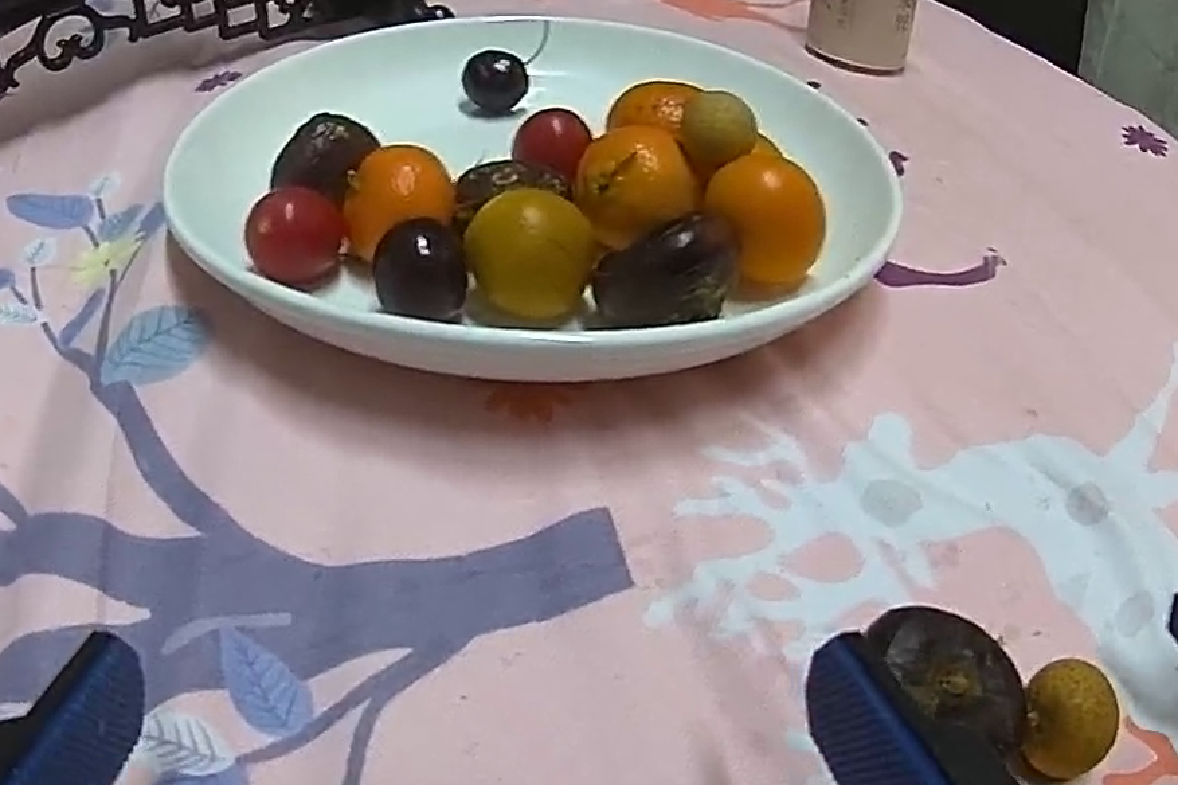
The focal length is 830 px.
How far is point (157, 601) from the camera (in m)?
0.173
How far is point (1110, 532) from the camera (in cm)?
17.6
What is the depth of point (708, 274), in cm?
20.1
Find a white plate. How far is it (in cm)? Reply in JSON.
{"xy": [400, 79], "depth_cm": 35.0}
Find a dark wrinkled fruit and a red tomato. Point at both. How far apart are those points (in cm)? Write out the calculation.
Dark wrinkled fruit: at (676, 274), depth: about 20.0 cm
Red tomato: at (296, 231), depth: about 23.1 cm
Gap in the image plane: about 10.3 cm
Depth gap = 23.1 - 20.0 = 3.1 cm
Distance = sqrt(gap in the image plane^2 + depth gap^2) = sqrt(10.3^2 + 3.1^2) = 10.8 cm
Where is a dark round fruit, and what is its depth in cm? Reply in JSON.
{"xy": [497, 79], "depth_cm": 33.0}
